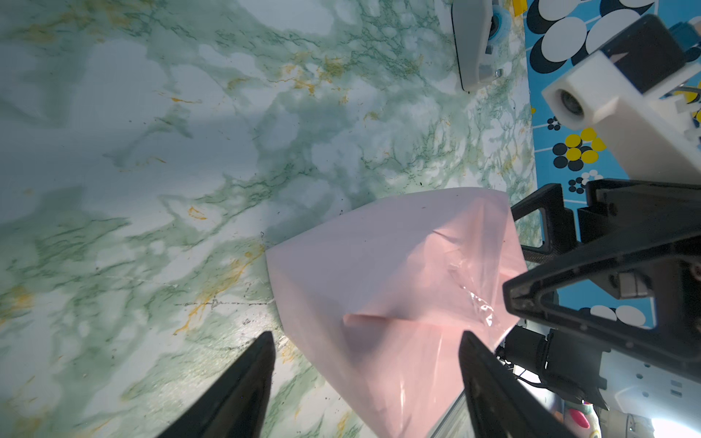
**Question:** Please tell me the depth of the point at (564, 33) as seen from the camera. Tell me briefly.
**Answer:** Close to 53.6 cm.

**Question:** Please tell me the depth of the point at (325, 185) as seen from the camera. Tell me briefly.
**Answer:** Close to 24.1 cm.

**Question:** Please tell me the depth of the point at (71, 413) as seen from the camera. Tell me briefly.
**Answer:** Close to 14.3 cm.

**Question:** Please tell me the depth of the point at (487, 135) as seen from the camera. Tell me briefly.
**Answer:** Close to 43.8 cm.

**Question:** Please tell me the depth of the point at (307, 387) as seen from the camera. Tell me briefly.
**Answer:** Close to 22.9 cm.

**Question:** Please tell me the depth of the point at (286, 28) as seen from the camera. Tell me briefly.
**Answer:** Close to 21.3 cm.

